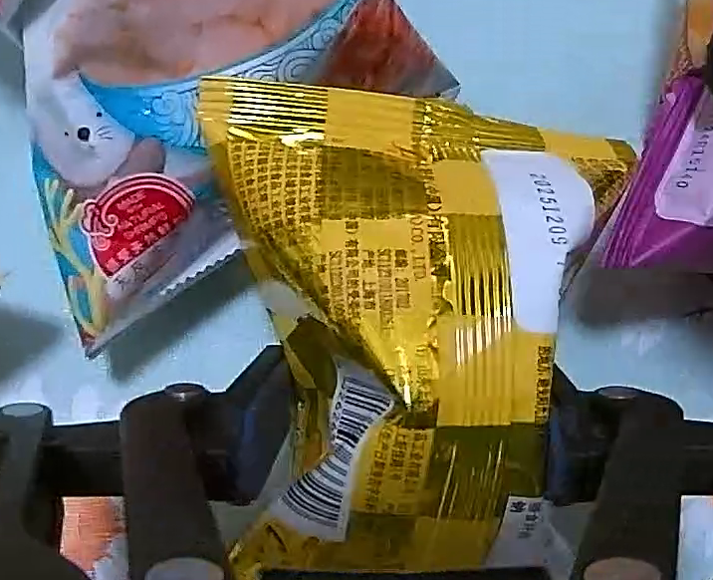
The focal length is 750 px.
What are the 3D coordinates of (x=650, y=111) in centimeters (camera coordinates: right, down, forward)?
(9.1, -5.4, 21.2)

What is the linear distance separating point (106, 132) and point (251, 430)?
6.5 centimetres

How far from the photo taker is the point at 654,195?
148 millimetres

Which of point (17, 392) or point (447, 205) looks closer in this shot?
point (447, 205)

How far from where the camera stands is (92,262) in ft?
0.474

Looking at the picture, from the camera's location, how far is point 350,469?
0.117 m

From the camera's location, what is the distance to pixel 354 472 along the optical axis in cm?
11.7

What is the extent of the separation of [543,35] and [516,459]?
15.0 centimetres

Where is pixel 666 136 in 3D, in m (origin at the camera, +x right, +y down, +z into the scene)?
(0.067, -0.032, 0.148)

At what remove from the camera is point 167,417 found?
0.327ft

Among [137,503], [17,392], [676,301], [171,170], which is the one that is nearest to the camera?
[137,503]

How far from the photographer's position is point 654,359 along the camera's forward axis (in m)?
0.185

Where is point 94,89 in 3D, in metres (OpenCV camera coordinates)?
(-0.050, -0.037, 0.131)

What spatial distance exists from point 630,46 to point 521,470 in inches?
6.40

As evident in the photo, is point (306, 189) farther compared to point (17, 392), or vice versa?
point (17, 392)

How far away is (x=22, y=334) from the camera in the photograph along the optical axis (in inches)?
6.53

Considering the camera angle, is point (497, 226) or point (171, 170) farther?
point (171, 170)

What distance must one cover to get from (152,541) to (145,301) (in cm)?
8.7

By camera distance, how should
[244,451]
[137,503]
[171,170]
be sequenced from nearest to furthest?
[137,503] → [244,451] → [171,170]

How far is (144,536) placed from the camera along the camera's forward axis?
0.073 m

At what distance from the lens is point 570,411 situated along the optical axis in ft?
0.360

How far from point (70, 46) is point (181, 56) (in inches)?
0.86

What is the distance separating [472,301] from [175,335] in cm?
8.3
